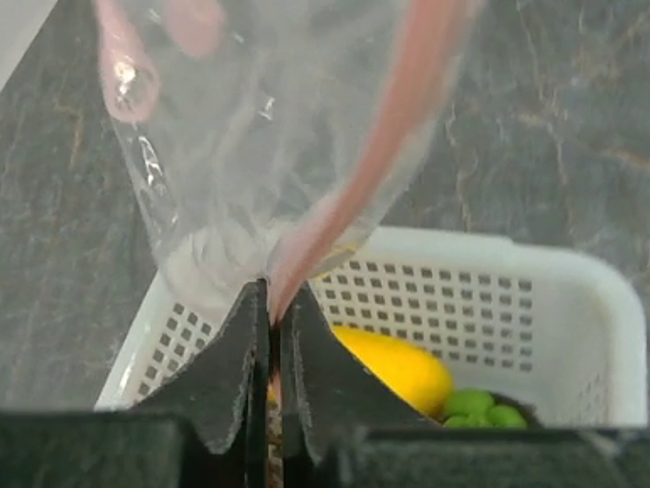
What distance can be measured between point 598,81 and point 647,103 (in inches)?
1.61

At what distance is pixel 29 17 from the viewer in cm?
79.8

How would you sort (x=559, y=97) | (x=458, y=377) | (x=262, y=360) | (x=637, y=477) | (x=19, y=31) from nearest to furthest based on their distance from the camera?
(x=637, y=477), (x=262, y=360), (x=458, y=377), (x=559, y=97), (x=19, y=31)

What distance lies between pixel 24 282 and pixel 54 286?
0.112 ft

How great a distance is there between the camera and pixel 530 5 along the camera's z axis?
1.913 feet

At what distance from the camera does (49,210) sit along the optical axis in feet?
2.010

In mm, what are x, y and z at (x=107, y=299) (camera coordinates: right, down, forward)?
(-179, 46, 536)

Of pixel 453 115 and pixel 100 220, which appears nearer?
pixel 453 115

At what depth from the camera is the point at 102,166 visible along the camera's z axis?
62.6 centimetres

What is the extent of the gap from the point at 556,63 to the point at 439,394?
0.308 m

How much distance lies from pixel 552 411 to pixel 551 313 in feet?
0.233

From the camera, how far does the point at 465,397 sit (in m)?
0.348

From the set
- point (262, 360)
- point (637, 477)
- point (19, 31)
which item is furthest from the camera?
point (19, 31)

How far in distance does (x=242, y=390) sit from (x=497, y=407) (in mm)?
279

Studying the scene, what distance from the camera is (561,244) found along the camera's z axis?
0.454 meters

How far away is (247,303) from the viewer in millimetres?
126

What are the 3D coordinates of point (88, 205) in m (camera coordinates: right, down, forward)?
(-0.220, -0.036, 0.602)

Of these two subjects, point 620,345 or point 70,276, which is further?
point 70,276

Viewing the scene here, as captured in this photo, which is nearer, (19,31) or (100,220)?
(100,220)

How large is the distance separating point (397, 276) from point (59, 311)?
31.3 cm

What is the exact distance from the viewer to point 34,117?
2.297 feet

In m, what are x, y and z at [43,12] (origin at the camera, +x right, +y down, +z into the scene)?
(-0.364, -0.298, 0.816)

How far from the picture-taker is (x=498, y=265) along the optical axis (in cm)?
34.4
